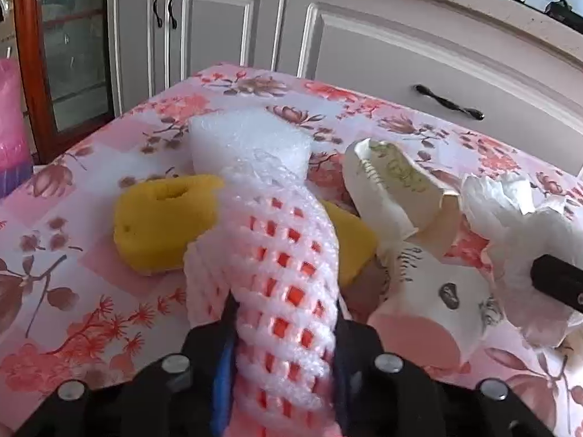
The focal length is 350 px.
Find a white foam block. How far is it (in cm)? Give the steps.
Position in the image: (222, 139)
Edge pixels: (190, 138), (311, 146)
Size in the image = √((311 - 190)² + (146 - 138)²) = 121 px
True size ≈ 8.1 cm
Distance from the camera = focal length · true size / size in the image = 350 · 8.1 / 121 = 23.4 cm
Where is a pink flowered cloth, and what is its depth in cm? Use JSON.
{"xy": [32, 303], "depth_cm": 15.9}
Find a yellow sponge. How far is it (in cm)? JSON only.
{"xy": [159, 216], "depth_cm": 18.4}
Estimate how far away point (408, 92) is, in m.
0.571
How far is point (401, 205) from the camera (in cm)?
22.3
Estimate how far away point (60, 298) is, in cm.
16.6
